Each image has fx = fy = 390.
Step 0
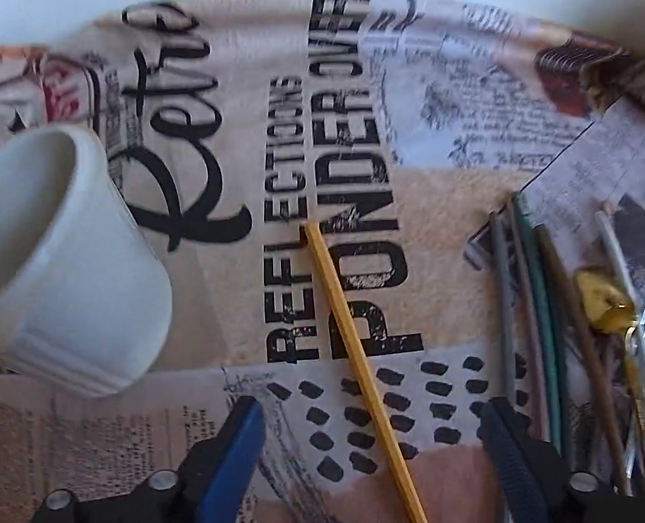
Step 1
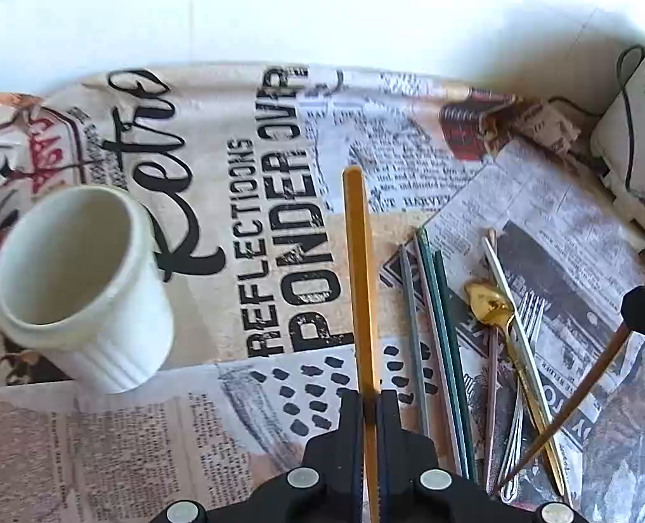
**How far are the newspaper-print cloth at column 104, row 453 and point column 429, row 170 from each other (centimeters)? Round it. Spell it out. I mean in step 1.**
Thirty-six centimetres

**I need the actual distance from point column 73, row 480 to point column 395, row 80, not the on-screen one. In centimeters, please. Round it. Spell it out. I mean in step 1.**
Forty-three centimetres

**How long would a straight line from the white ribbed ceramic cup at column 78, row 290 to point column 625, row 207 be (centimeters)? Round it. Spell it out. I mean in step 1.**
Fifty-seven centimetres

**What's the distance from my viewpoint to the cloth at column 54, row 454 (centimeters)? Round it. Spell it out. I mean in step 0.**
Fourteen centimetres

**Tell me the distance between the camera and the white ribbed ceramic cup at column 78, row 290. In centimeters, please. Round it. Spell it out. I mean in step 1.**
Nineteen centimetres

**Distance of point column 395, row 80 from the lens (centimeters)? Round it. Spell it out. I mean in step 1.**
Thirty-six centimetres

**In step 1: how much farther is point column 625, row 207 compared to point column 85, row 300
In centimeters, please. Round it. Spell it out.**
Twenty centimetres

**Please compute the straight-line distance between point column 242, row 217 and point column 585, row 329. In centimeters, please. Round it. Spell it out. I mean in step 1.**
Thirty-one centimetres

